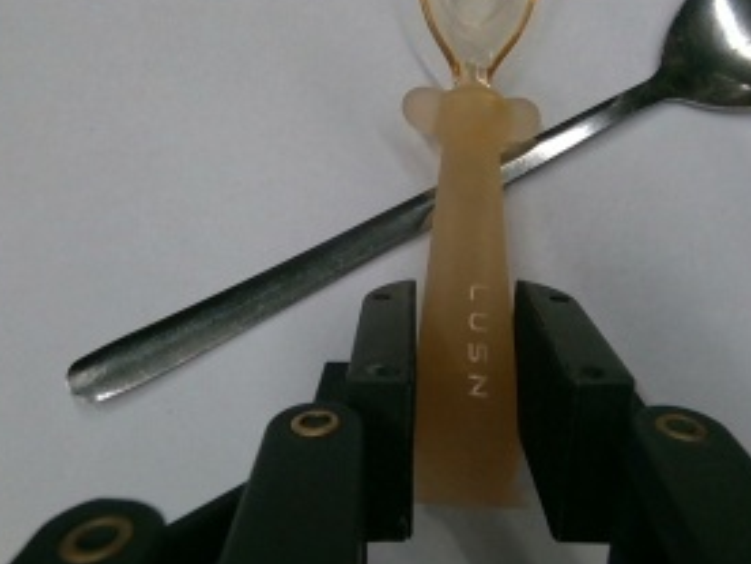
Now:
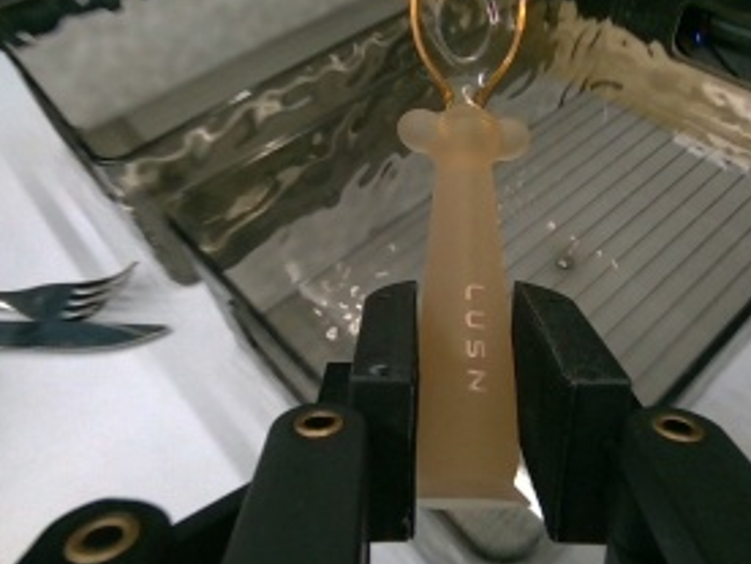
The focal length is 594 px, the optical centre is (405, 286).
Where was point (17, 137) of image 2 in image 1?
out of view
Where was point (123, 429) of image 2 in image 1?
out of view
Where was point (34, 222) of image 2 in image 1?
out of view
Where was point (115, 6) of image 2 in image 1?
out of view
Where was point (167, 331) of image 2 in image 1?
out of view
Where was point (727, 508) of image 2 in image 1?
on the gripper
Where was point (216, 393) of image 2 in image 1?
out of view
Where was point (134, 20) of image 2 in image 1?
out of view
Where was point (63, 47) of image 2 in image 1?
out of view
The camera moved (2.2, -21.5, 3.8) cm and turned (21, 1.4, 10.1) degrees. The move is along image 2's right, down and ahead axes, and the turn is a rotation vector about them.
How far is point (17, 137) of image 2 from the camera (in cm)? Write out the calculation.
In image 1: out of view, so can't triangulate
Depth ~ 35.1 cm
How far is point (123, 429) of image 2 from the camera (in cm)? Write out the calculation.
In image 1: out of view, so can't triangulate
Depth ~ 23.1 cm
